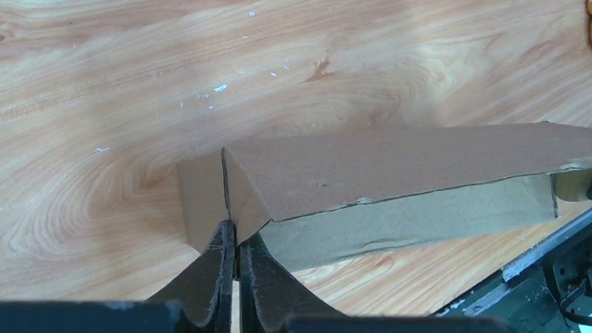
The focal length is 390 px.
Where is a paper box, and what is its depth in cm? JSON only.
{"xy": [341, 196], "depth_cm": 12.0}
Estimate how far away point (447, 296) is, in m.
0.31
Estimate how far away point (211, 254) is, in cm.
10.8
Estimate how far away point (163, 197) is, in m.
0.23
